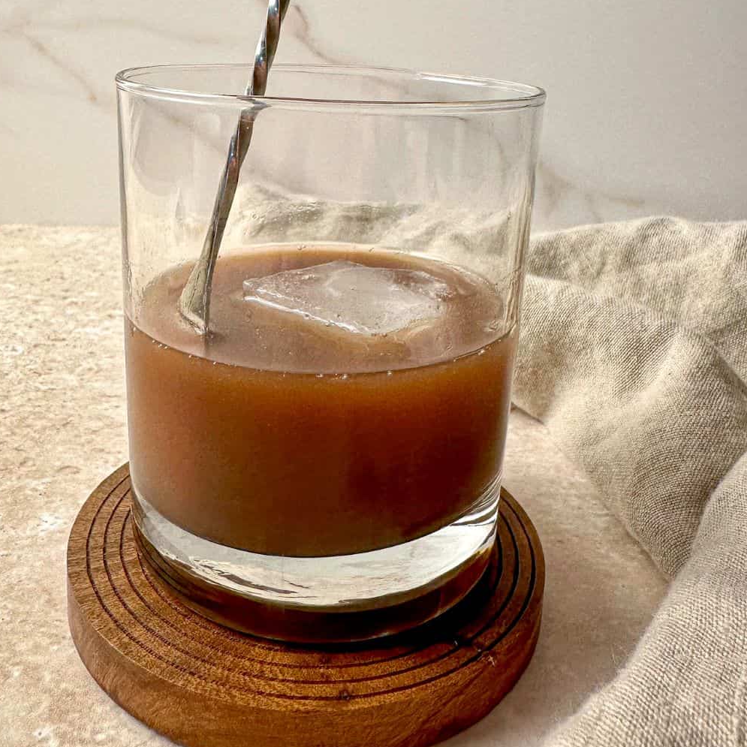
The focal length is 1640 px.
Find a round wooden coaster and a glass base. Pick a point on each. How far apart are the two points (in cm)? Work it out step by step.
Round wooden coaster: pixel (292, 678), depth: about 32.6 cm
Glass base: pixel (324, 581), depth: about 33.2 cm
Offset in the image plane: about 1.9 cm
Depth offset = 33.2 - 32.6 = 0.6 cm
Straight-line distance = sqrt(offset in the image plane^2 + depth offset^2) = sqrt(1.9^2 + 0.6^2) = 2.0 cm
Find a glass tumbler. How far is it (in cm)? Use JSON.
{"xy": [323, 339], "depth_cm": 32.6}
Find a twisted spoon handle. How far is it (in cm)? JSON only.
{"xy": [262, 64], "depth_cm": 33.4}
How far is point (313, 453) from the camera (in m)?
0.324
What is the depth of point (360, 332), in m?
0.330
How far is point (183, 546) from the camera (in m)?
0.344
